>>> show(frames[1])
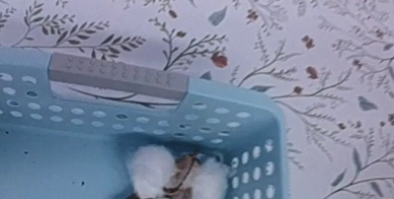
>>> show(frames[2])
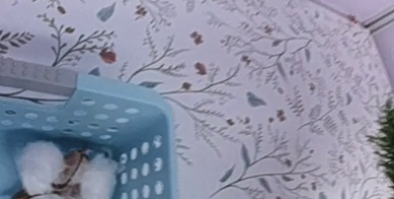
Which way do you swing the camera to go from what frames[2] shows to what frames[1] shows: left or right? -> left
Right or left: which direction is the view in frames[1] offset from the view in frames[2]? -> left
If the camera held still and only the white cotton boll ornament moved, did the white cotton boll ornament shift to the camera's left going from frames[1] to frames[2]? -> yes
